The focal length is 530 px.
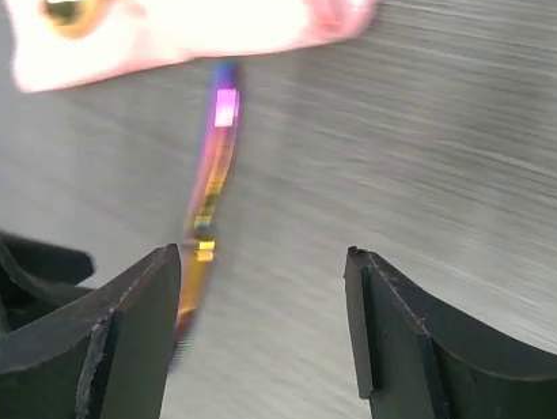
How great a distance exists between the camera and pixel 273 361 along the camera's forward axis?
0.30 metres

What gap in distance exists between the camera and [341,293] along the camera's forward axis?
0.894 ft

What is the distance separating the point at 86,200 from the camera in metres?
0.38

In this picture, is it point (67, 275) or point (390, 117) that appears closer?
point (390, 117)

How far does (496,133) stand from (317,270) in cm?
11.1

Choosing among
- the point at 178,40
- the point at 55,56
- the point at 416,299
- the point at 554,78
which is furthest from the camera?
the point at 55,56

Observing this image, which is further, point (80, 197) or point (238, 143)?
point (80, 197)

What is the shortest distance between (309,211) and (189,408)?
16.9 centimetres

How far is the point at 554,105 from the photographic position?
8.06 inches

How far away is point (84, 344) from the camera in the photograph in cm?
8.1

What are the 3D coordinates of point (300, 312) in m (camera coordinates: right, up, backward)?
(0.012, -0.055, -0.288)

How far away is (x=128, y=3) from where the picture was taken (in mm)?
311

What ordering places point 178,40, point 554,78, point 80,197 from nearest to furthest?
point 554,78, point 178,40, point 80,197

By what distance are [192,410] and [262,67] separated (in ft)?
0.74

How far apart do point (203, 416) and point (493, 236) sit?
0.729 ft

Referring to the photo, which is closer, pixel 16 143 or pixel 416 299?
pixel 416 299

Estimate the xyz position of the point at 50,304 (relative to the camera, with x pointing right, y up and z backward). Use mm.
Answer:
(-89, -37, -207)

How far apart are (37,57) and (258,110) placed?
0.17 meters

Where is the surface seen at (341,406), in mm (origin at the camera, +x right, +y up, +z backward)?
(33, -104, -283)

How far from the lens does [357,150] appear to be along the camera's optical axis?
0.834 ft

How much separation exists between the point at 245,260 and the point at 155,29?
0.461 feet

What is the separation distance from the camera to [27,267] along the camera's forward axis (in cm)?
27.2

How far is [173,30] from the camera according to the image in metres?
0.28
